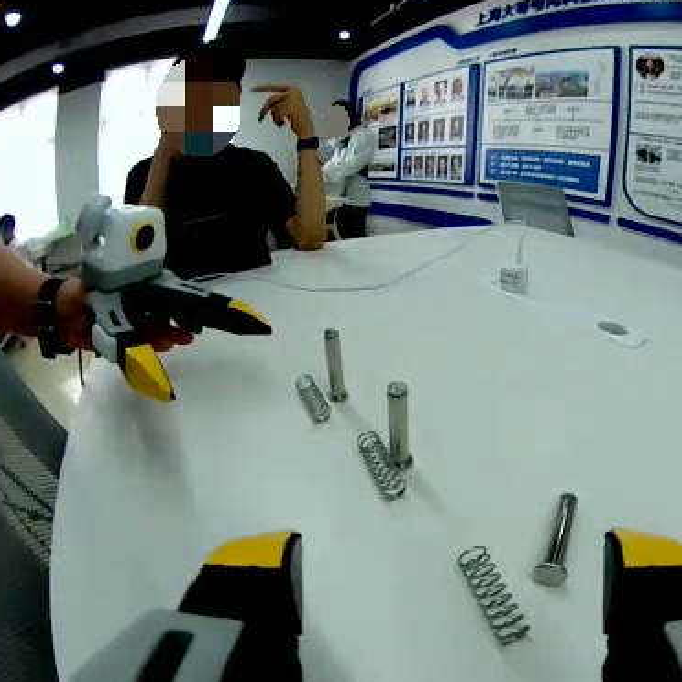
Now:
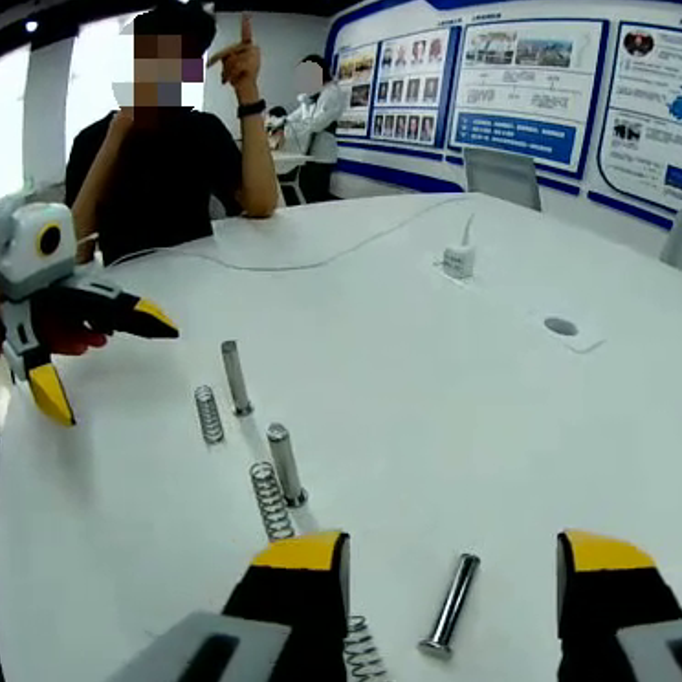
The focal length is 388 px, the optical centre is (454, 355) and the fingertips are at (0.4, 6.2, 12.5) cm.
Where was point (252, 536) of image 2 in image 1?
[364, 495]
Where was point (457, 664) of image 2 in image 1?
[569, 590]
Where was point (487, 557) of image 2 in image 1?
[582, 499]
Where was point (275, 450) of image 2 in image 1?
[393, 408]
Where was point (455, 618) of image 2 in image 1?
[565, 546]
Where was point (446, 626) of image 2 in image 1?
[559, 551]
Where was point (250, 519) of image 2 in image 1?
[360, 482]
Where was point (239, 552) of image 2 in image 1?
[349, 512]
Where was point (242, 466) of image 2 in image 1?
[348, 439]
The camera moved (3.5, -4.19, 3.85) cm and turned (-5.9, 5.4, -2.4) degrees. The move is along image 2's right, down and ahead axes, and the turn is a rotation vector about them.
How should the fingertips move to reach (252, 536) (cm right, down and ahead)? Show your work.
Match in image 1: (364, 495)
Lens distortion: too large to triangulate
Depth by eye ≈ 17.5 cm
Right of the camera ≈ -11.1 cm
Down from the camera ≈ 10.0 cm
Offset = (right, down, depth) − fingertips = (-11.1, 10.0, 17.5) − (0.4, 6.2, 12.5) = (-11.5, 3.8, 5.0) cm
Between the fingers? no
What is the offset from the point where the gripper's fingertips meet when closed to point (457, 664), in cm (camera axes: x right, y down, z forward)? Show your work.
Match in image 1: (569, 590)
Lens distortion: too large to triangulate
Depth by eye ≈ 13.6 cm
Right of the camera ≈ 0.1 cm
Down from the camera ≈ 14.2 cm
Offset = (right, down, depth) − fingertips = (0.1, 14.2, 13.6) − (0.4, 6.2, 12.5) = (-0.3, 8.0, 1.1) cm
Between the fingers? no
